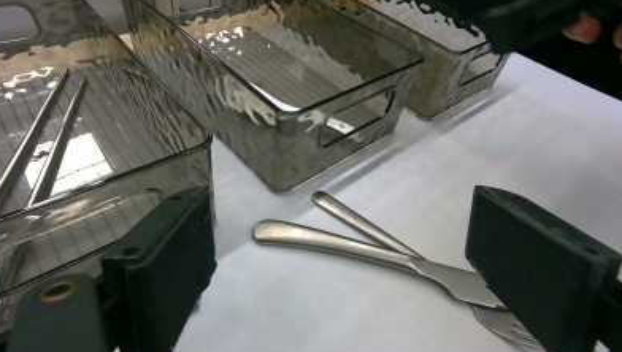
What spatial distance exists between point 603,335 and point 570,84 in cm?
53.2

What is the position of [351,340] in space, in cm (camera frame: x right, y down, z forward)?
(2.3, 9.5, 19.6)

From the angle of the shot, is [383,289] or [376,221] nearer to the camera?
[383,289]

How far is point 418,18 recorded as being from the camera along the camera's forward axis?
477 mm

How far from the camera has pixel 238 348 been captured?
18.6cm

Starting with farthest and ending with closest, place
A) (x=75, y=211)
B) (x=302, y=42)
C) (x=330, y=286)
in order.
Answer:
(x=302, y=42) → (x=330, y=286) → (x=75, y=211)

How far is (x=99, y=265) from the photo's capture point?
0.598 feet

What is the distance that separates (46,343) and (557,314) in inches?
3.54

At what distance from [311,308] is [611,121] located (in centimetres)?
44.8

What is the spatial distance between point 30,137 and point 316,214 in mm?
230

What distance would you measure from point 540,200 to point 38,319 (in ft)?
1.134

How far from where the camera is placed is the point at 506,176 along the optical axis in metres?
0.315

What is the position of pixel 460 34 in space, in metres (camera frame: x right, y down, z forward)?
(0.192, -0.182, 0.439)

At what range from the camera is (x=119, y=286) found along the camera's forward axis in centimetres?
6.3

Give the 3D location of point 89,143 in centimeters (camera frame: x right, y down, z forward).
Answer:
(-17.5, -2.6, 27.3)

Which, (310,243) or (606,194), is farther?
(606,194)

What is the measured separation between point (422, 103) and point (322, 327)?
0.811ft

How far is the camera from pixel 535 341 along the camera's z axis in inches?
8.12

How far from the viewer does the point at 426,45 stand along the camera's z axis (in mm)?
320

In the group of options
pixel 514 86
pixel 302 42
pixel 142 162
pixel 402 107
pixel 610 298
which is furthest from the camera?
pixel 514 86

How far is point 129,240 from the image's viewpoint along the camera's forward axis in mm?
68

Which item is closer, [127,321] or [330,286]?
[127,321]

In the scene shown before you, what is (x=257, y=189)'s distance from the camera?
265 mm
